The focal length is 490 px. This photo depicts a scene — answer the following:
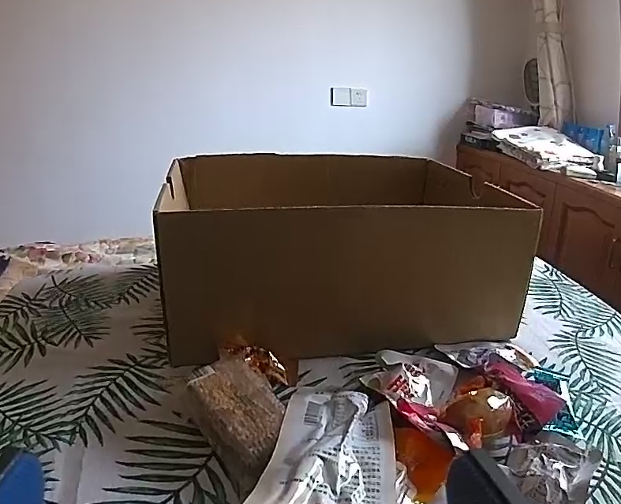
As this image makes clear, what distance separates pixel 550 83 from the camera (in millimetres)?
1948

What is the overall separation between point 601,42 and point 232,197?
6.745 ft

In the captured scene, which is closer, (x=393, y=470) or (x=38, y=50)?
(x=393, y=470)

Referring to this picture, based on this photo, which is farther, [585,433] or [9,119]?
[9,119]

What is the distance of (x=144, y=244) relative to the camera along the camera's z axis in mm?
1405

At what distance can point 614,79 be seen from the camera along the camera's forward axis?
172.0cm

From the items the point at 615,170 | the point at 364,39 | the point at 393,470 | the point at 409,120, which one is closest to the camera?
the point at 393,470

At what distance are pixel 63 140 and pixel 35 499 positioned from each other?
2.195 meters

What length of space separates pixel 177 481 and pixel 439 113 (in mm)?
2369

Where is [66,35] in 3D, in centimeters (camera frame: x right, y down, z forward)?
(-102.3, -99.1, 178.8)

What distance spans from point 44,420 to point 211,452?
121 millimetres

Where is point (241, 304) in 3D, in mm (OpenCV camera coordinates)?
(-49, 38, 343)

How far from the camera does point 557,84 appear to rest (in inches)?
76.36

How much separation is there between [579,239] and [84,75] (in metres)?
2.101

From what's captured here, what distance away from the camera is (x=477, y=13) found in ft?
7.197

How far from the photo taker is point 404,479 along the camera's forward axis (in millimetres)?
235

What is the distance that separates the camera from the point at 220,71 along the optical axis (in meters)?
2.029

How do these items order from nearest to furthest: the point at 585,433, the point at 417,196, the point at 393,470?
1. the point at 393,470
2. the point at 585,433
3. the point at 417,196

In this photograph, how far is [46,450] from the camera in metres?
0.250

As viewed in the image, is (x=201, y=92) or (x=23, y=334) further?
(x=201, y=92)

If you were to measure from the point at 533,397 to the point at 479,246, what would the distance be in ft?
0.414

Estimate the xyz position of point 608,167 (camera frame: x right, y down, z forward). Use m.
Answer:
(1.201, -0.370, 1.662)

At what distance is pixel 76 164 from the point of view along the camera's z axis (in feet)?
6.531
